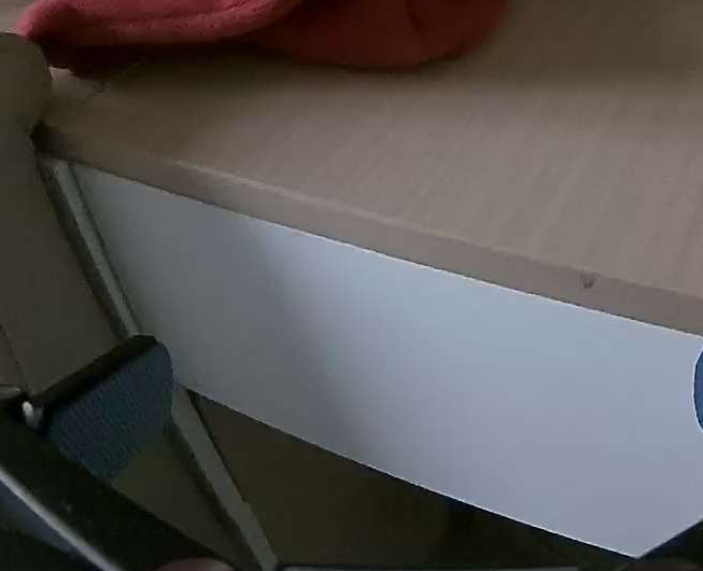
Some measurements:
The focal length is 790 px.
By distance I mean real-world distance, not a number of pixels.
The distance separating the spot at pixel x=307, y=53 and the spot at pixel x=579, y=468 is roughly 9 inches.
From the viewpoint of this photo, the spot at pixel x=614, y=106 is 13 inches away.
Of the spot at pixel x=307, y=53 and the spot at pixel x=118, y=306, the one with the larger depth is the spot at pixel x=118, y=306.
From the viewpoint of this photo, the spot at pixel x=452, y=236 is 11 inches away.
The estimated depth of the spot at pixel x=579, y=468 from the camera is 12 inches.
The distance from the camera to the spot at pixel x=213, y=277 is 14 inches.
